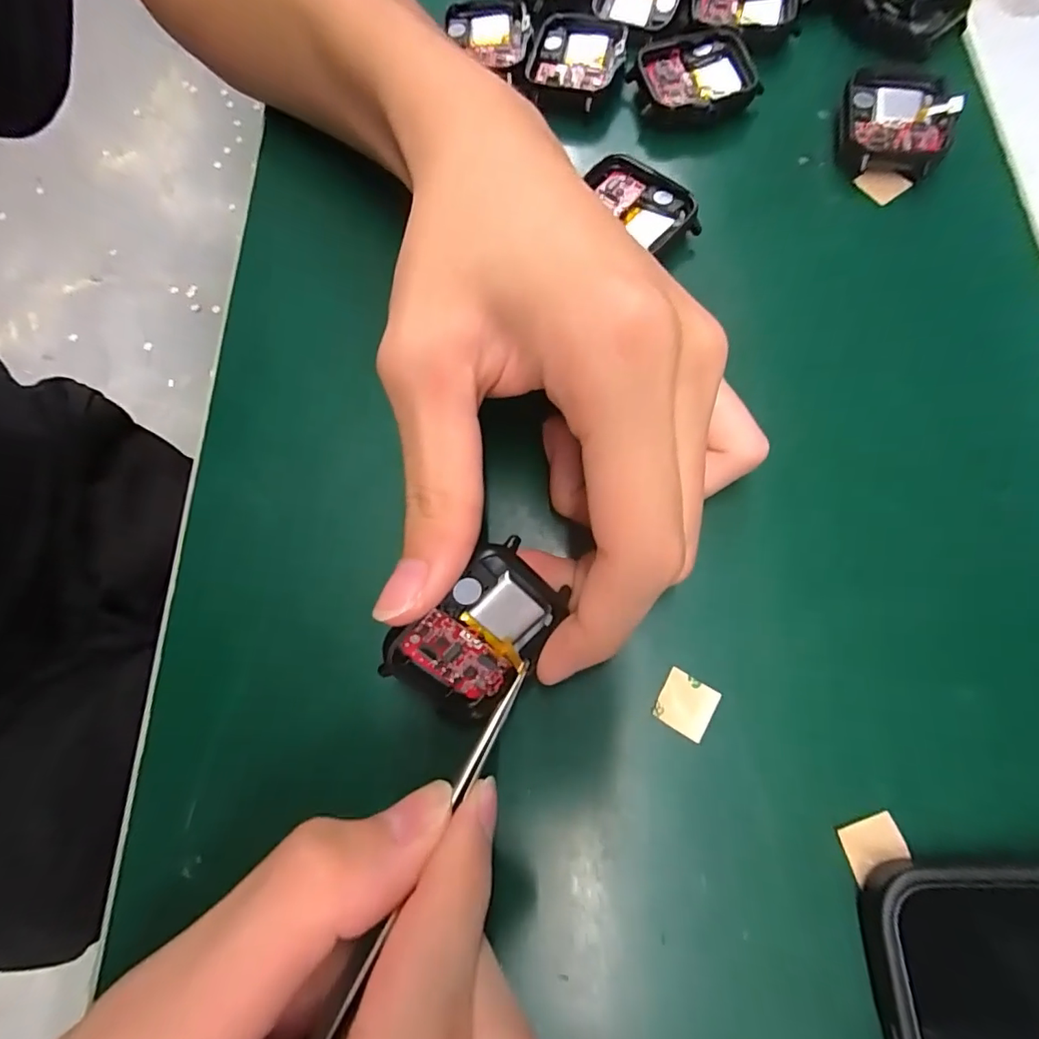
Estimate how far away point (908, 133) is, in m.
0.188
